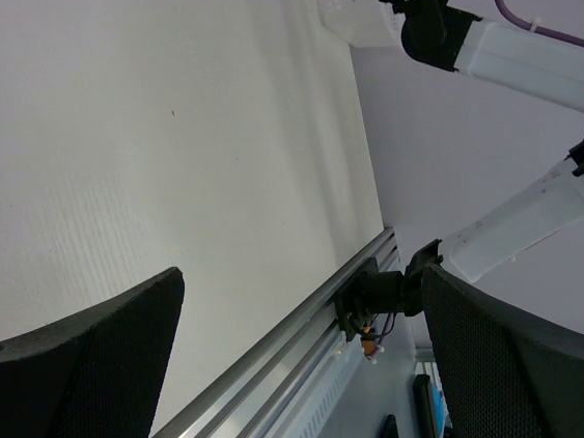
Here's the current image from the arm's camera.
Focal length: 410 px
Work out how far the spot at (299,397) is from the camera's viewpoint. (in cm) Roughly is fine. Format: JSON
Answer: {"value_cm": 42}
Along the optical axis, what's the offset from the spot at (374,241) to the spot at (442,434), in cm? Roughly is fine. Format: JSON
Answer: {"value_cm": 13}
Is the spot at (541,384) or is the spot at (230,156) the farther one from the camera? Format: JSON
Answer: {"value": "spot at (230,156)"}
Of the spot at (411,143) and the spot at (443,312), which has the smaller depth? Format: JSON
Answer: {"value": "spot at (443,312)"}
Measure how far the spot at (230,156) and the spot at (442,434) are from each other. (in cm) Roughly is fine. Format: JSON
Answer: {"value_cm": 85}
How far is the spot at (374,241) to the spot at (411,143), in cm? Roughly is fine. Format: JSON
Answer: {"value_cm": 23}
